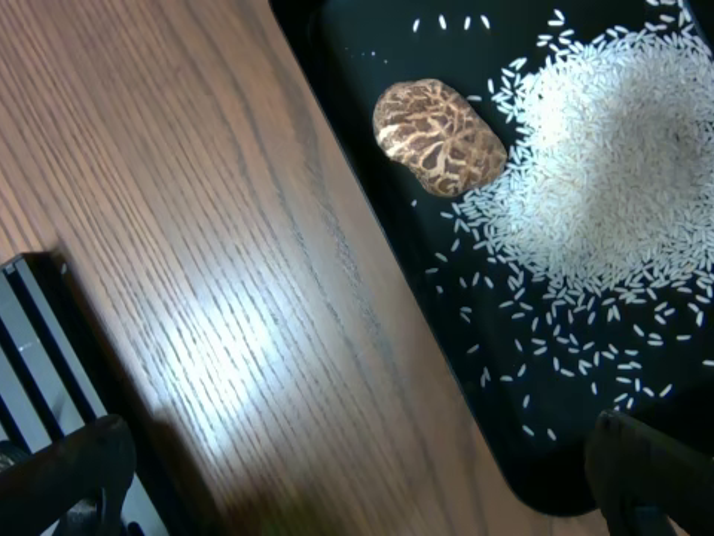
[INFO] the spot at pixel (x=417, y=487) z-depth: 249 mm
[INFO] viewer distance to the spot at pixel (x=0, y=371): 243 mm
[INFO] d(the spot at pixel (x=417, y=487), the spot at pixel (x=241, y=311)): 129 mm
